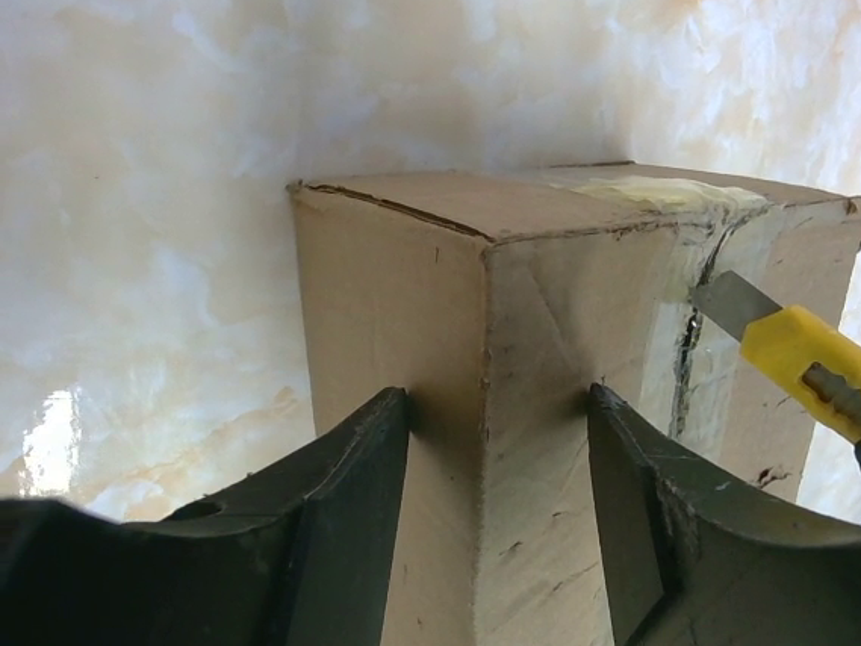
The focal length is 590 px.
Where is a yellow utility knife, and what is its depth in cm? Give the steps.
Pixel: (839, 382)
Edge pixels: (807, 409), (852, 342)
Size in the image = sqrt((852 - 807)^2 + (409 - 342)^2) = 81 px
Real size: about 2.0 cm
Depth = focal length * real size / size in the image = 590 * 2.0 / 81 = 14.6 cm
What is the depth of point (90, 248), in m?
0.160
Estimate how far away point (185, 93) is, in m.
0.162
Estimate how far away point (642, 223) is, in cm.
13.7
